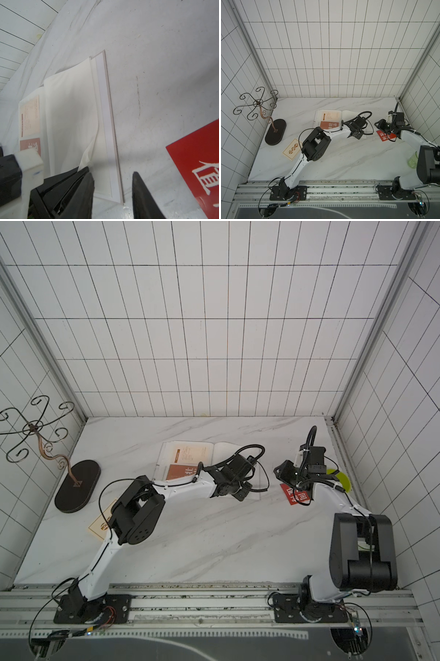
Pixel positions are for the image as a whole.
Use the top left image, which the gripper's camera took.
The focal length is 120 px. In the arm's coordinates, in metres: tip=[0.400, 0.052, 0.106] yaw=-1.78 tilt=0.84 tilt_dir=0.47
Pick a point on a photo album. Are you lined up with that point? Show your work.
Photo album: pixel (70, 113)
Where the gripper would land, going straight down: (150, 158)
Error right in the image ≈ -0.175 m
Error up in the image ≈ 0.069 m
Image right, in the arm's axes = (cos(yaw), sin(yaw)) = (cos(-1.78), sin(-1.78)) = (-0.208, -0.978)
Image up, in the arm's axes = (-sin(yaw), cos(yaw)) = (0.978, -0.208)
Move = error right × image right + error up × image up = -0.175 × (-0.208, -0.978) + 0.069 × (0.978, -0.208) = (0.104, 0.157) m
Target = tip + move = (0.400, 0.052) + (0.104, 0.157) = (0.504, 0.209) m
Distance to move = √(0.104² + 0.157²) = 0.188 m
Lined up (within 0.02 m)? 0.188 ≥ 0.02, so no
